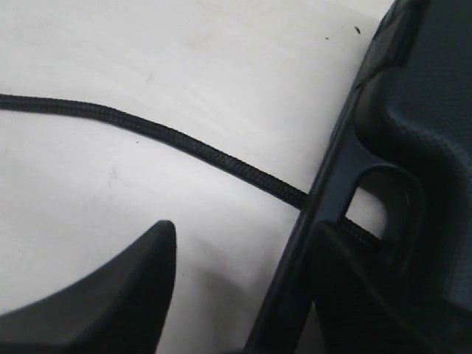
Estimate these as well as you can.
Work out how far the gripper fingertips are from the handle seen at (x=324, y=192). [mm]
41 mm
